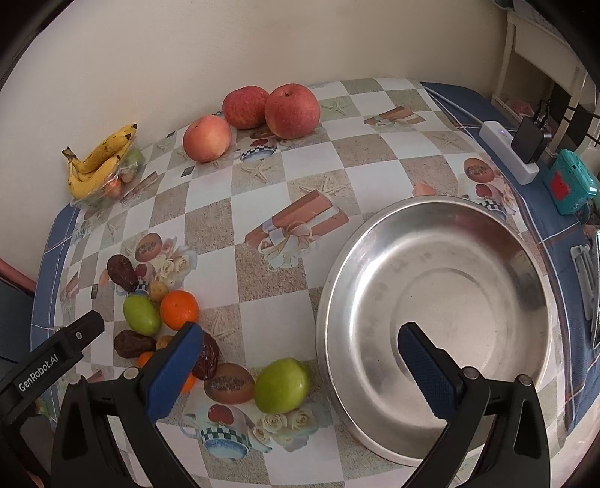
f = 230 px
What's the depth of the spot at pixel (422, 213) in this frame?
Somewhere near 0.187 m.
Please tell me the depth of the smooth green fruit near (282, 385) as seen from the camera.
Estimated at 0.144 m.
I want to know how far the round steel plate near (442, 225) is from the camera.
It's 0.191 m away.
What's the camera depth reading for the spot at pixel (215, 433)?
Looks like 0.158 m.
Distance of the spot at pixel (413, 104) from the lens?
Approximately 0.288 m.
